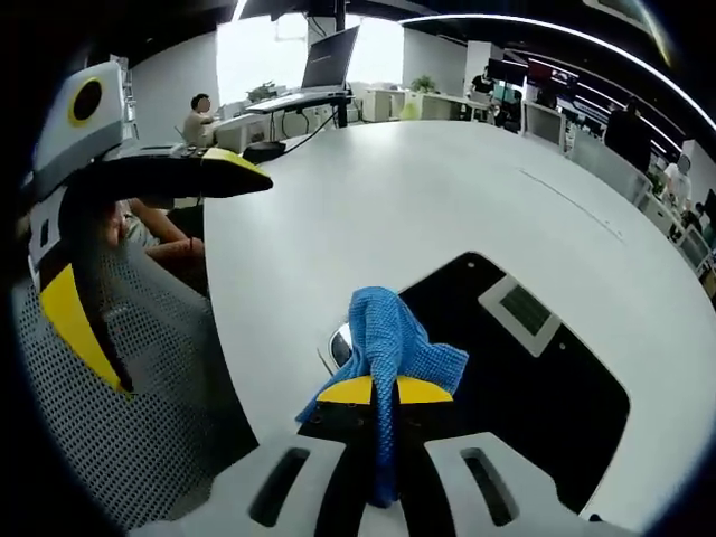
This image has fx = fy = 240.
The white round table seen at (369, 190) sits 30 centimeters from the camera.
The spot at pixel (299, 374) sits 13 centimeters from the camera.
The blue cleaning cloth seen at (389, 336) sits 12 centimeters from the camera.
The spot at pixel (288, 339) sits 15 centimeters from the camera.
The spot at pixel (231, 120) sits 144 centimeters from the camera.
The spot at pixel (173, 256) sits 54 centimeters from the camera.
